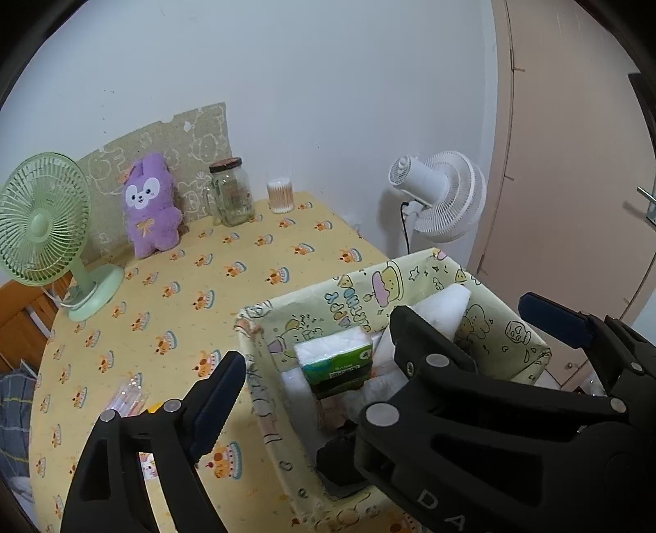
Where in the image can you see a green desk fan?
[45,230]

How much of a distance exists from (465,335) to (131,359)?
0.399m

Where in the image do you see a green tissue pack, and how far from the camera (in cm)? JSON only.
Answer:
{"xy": [334, 361], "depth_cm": 16.8}

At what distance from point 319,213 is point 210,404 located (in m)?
0.487

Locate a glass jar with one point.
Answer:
(232, 193)

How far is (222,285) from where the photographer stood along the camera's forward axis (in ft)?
1.175

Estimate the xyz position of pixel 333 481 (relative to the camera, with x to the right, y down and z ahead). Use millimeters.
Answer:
(2, 139, 141)

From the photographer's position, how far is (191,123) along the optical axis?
41.8 centimetres

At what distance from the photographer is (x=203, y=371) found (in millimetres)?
246

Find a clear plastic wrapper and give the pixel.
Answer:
(129, 396)

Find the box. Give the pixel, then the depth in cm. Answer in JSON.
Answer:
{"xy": [328, 295], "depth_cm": 19.7}

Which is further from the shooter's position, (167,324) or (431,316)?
(167,324)

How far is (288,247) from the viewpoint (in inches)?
16.61

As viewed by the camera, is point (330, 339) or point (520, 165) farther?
point (520, 165)

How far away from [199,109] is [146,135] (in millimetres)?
136

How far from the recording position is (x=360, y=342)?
0.562 feet

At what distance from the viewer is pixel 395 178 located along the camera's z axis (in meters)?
0.613

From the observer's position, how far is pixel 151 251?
445 millimetres

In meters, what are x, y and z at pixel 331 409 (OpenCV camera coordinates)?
(0.001, 0.094, 0.177)

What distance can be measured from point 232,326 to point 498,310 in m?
0.288

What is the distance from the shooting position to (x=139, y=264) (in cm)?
42.9

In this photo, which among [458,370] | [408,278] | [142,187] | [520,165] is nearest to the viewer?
[458,370]

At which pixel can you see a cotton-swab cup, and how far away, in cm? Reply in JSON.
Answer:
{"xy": [281, 196], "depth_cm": 51.7}
